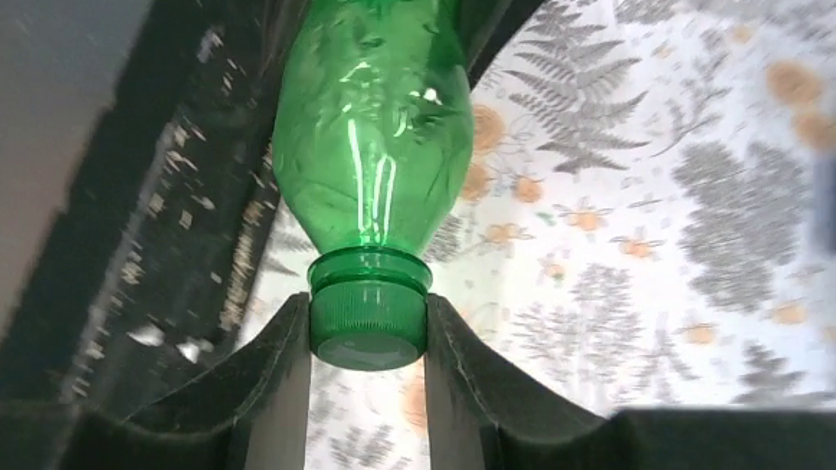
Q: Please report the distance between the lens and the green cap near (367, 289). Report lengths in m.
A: 0.132 meters
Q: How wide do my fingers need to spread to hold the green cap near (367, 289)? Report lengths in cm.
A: 2.7 centimeters
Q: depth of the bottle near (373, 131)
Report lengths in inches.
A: 5.8 inches
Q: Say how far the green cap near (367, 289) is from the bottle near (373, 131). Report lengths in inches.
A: 1.7 inches
